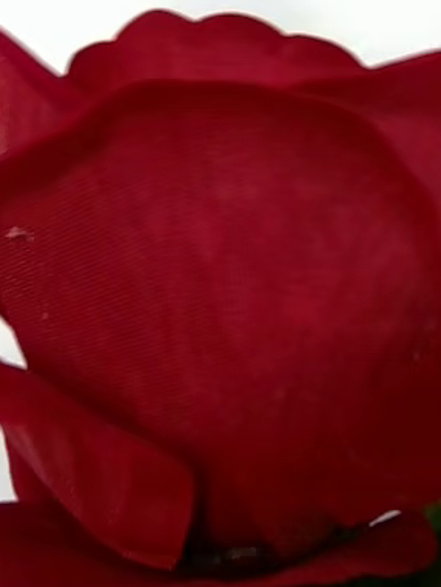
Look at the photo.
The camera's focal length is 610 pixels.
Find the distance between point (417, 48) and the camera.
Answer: That's 15.5 centimeters.
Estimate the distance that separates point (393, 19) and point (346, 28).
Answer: Estimated: 1.3 centimeters.
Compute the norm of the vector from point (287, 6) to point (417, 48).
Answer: 3.7 centimeters or so.
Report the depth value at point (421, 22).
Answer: 15.5 centimeters, roughly.
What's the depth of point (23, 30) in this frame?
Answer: Close to 16.2 centimeters.
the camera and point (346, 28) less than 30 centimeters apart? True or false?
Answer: true
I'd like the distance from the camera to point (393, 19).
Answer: Somewhere near 15.5 centimeters.
